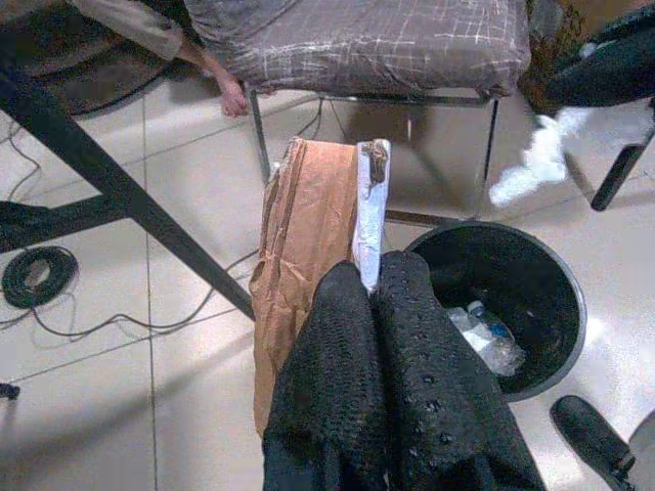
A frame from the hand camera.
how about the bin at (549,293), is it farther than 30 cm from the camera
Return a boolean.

True

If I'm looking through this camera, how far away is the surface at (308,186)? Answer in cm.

Approximately 11.5 cm

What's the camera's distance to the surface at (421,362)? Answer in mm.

Approximately 62 mm

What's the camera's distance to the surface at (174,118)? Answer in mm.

Approximately 1160 mm

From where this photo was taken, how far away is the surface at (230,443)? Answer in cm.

Approximately 73.6 cm

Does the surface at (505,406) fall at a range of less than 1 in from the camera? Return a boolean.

False

